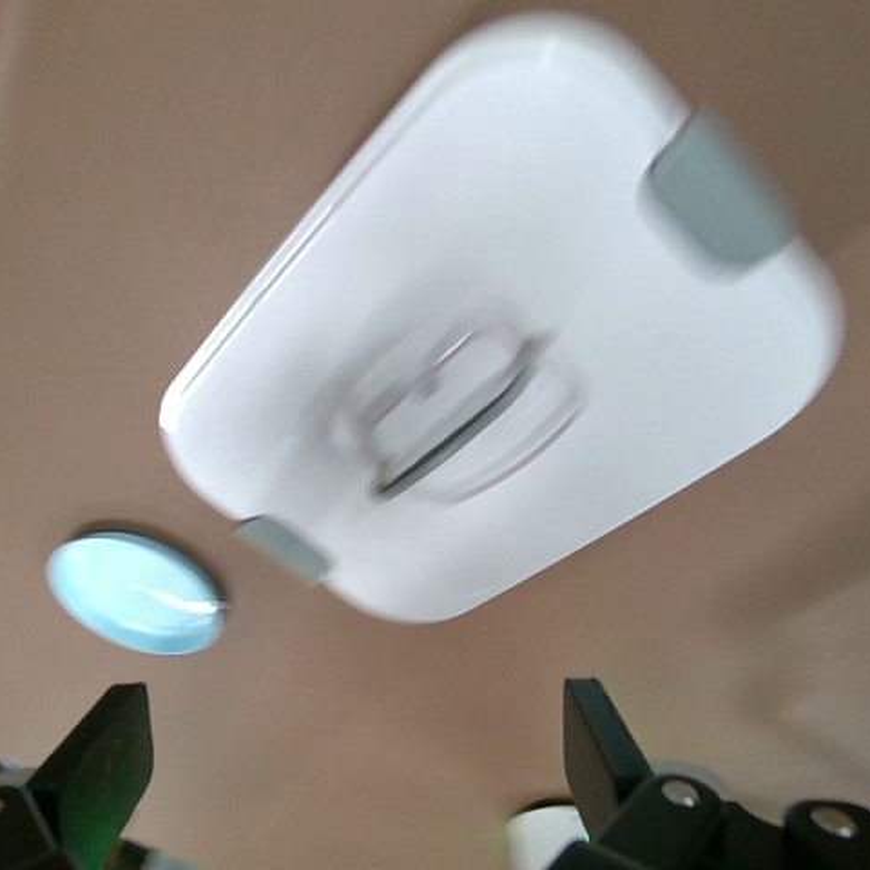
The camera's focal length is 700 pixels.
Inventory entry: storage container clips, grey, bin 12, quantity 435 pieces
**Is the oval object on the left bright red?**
No, it's light blue.

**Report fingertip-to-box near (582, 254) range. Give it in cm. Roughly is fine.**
22 centimeters

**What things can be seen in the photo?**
A white lidded container, a light blue oval object, a partly visible white object, black gripper fingers, a brown surface

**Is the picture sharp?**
No, it is blurry, especially around the handle in the middle.

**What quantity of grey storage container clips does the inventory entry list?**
The entry lists 435 pieces.

